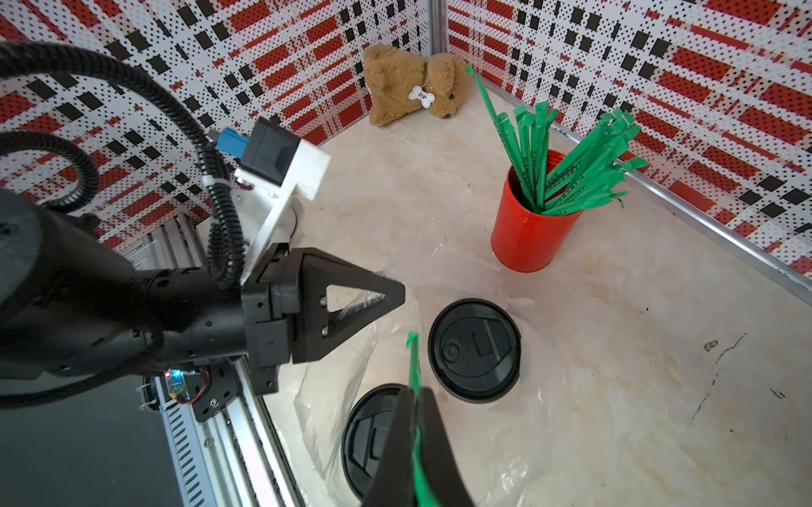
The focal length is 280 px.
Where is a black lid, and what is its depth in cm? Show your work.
Position in the image: (475, 345)
Opposite edges: (428, 350), (520, 350)
Size in pixels = 520 - 428 = 92 px
Real size: about 8.2 cm
Distance from the camera = focal length * real size / size in pixels = 280 * 8.2 / 92 = 25.0 cm
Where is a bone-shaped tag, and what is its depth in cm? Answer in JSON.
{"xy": [421, 96], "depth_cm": 60.4}
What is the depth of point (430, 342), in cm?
27.0
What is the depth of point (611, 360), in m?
0.402
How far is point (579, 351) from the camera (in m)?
0.412
